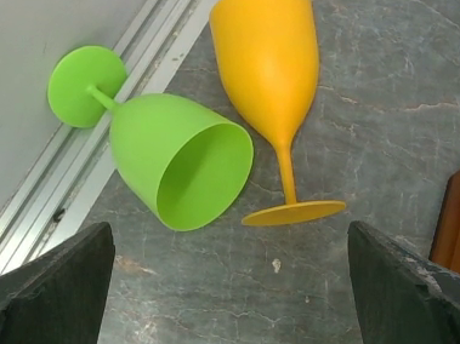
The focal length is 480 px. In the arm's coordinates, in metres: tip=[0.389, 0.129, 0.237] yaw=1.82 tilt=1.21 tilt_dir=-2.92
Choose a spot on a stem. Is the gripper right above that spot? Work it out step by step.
Stem: at (283, 155)
Going straight down, the gripper lands at: (210, 288)
Gap right in the picture ≈ 0.051 m
Gap up in the picture ≈ 0.092 m
Picture right, in the arm's axes = (cos(yaw), sin(yaw)) = (cos(1.82), sin(1.82)) = (-0.247, 0.969)
Picture up, in the arm's axes = (-sin(yaw), cos(yaw)) = (-0.969, -0.247)
Move = gap right × picture right + gap up × picture up = 0.051 × (-0.247, 0.969) + 0.092 × (-0.969, -0.247) = (-0.102, 0.027) m
Target = tip + move = (0.389, 0.129) + (-0.102, 0.027) = (0.287, 0.156) m
Length of the move = √((-0.102)² + 0.027²) = 0.106 m
Lined up (within 0.02 m)? 0.106 ≥ 0.02, so no
